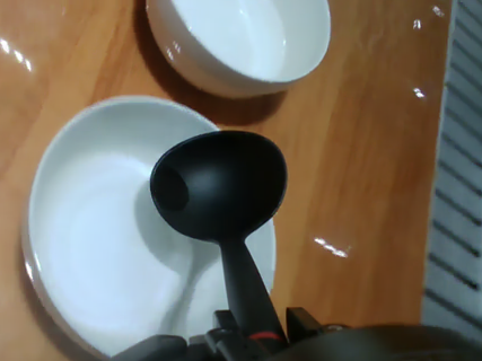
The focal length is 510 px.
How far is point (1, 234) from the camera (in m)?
0.375
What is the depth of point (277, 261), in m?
0.485
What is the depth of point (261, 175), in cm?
31.7
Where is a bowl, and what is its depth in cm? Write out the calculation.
Location: (241, 45)
Opposite edges: (160, 49), (326, 49)
Size in pixels = 326 - 160 = 166 px
True size ~ 15.7 cm
Distance = focal length * true size / size in pixels = 510 * 15.7 / 166 = 48.2 cm
